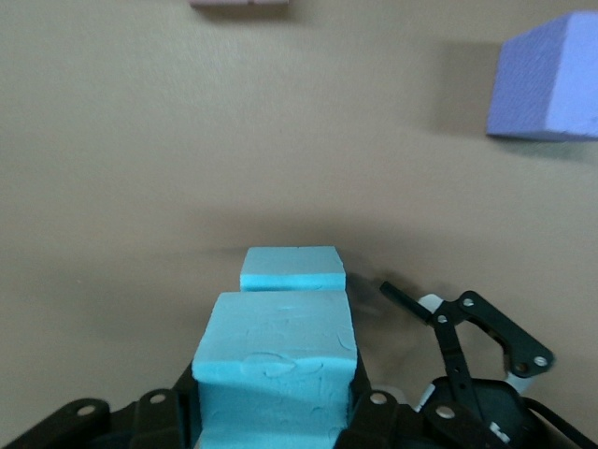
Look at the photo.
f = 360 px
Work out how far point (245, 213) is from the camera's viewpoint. Around 0.257 m
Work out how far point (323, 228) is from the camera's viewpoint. Around 0.262 m
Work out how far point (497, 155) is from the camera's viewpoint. Around 0.255 m
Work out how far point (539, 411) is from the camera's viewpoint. Around 0.189 m
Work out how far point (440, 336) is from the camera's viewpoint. Around 0.211 m
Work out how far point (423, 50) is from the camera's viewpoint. Around 0.238 m
